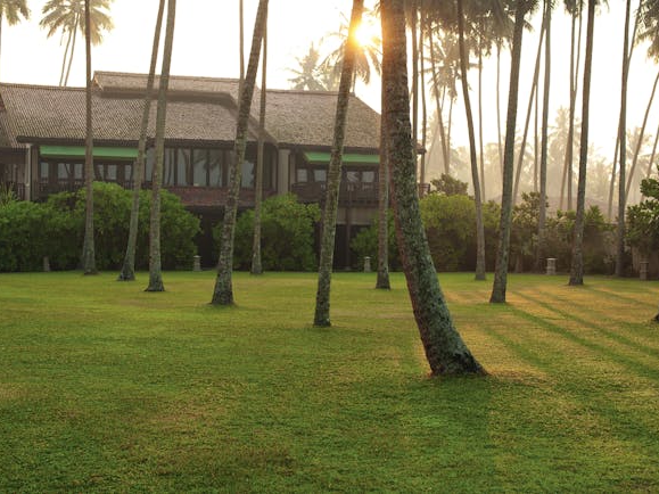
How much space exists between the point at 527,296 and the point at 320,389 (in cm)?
1554

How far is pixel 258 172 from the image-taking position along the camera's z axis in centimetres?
3471

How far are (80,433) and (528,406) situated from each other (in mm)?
4102

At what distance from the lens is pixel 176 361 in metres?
11.1

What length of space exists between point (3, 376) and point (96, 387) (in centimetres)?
124

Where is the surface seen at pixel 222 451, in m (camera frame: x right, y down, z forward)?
(-0.81, 1.55, 6.85)

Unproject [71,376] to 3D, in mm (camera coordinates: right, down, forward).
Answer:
(-2815, 1407, 9838)

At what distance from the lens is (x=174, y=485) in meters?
6.04

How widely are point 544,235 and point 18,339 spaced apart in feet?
97.5

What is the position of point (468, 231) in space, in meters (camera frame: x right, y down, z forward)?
(5.94, -0.66, 38.64)

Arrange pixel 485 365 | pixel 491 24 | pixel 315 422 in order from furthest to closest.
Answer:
pixel 491 24, pixel 485 365, pixel 315 422

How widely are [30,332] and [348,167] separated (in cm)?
3121

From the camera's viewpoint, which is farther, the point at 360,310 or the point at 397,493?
the point at 360,310

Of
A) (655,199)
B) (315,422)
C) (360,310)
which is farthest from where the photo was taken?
(655,199)

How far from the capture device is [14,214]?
33.7 metres

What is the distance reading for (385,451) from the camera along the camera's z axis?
273 inches

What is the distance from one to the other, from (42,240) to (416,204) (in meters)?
26.7

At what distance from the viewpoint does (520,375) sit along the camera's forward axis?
10293mm

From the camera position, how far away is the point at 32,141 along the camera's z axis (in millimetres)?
38632

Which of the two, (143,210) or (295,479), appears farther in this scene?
(143,210)

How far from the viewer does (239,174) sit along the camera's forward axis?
19.2m

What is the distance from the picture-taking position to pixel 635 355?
1199 centimetres

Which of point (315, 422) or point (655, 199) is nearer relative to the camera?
point (315, 422)
